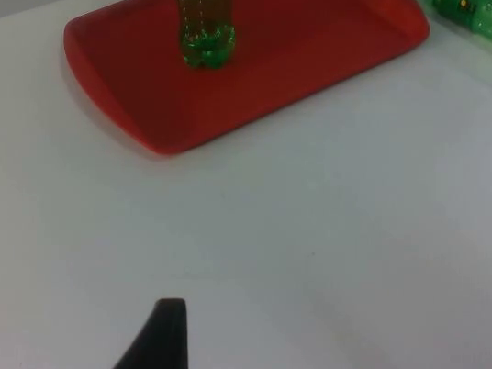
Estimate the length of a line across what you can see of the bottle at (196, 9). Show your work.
Actual span ≈ 5.4 cm
Edges: (178, 10), (232, 8)
Span in the image = sqrt((232 - 178)^2 + (10 - 8)^2) = 54 px
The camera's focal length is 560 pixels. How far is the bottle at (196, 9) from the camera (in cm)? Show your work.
Depth = focal length * actual span / span in the image = 560 * 5.4 / 54 = 56.0 cm
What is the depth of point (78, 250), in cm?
47.7
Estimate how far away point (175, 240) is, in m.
0.478
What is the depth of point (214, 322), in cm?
42.8
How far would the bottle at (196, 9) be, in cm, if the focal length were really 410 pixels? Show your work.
Depth = focal length * actual span / span in the image = 410 * 5.4 / 54 = 41.0 cm
